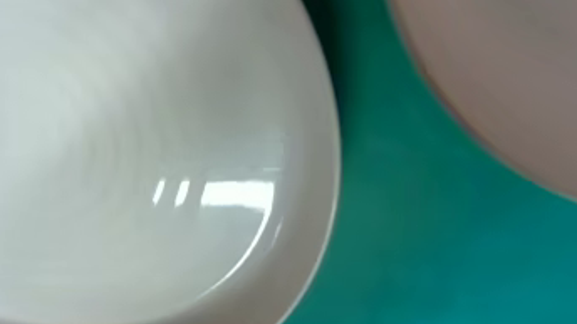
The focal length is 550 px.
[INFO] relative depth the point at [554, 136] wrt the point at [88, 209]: -6.5 centimeters
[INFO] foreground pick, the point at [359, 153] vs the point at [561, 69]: The point at [561, 69]
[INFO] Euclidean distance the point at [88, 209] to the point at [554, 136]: 13.0 centimeters
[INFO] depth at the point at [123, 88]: 14.5 centimeters
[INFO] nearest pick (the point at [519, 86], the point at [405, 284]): The point at [519, 86]
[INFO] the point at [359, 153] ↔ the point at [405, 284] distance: 4.8 centimeters
